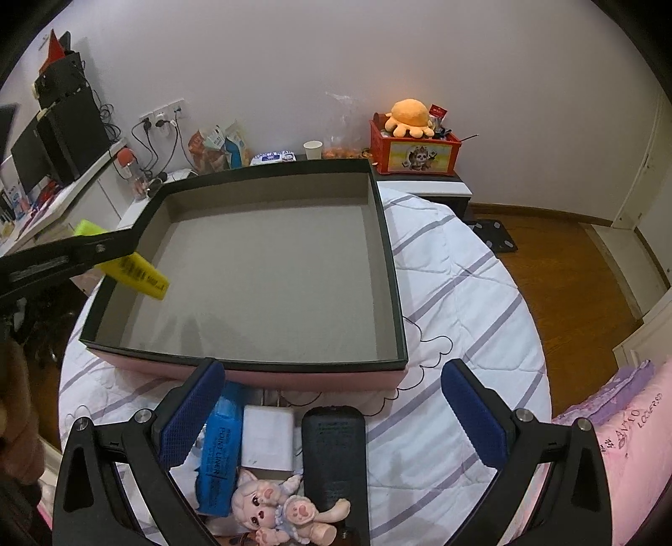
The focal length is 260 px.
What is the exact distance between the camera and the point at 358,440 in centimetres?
15.7

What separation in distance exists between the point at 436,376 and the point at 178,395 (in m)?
0.179

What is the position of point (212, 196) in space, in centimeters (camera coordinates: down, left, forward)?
(-12.1, 15.8, 30.2)

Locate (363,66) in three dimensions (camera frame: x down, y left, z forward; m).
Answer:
(-0.857, -0.124, 0.727)

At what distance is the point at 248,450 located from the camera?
5.80 inches

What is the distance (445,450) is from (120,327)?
33.0cm

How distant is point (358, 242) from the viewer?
0.884ft

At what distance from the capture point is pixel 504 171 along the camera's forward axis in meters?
1.119

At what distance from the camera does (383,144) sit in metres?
0.824

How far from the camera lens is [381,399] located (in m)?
0.180

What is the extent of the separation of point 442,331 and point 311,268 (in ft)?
0.446

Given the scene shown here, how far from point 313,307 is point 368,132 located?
1031 mm

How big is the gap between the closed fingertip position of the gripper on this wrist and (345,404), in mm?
72

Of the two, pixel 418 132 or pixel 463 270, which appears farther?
pixel 418 132

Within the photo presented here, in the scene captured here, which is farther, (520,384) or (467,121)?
(467,121)

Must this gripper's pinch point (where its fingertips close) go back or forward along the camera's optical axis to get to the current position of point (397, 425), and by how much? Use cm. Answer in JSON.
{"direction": "forward", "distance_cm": 3.7}

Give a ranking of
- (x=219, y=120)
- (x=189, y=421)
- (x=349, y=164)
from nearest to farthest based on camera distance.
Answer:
(x=189, y=421), (x=349, y=164), (x=219, y=120)

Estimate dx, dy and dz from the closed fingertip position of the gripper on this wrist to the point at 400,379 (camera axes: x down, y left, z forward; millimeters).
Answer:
(26, -46, 34)

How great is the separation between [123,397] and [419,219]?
38.0 centimetres

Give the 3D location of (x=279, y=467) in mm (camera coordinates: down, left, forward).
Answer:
(120, 35, 141)

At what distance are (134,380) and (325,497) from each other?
0.204 m

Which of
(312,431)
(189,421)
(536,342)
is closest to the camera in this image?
(189,421)

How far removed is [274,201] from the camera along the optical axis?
1.023 feet

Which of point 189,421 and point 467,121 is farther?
point 467,121

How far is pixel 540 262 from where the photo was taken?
115.8 centimetres

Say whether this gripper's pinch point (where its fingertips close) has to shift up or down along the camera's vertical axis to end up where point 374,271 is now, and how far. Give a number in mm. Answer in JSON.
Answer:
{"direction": "up", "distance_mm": 52}

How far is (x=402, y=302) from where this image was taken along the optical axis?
228mm
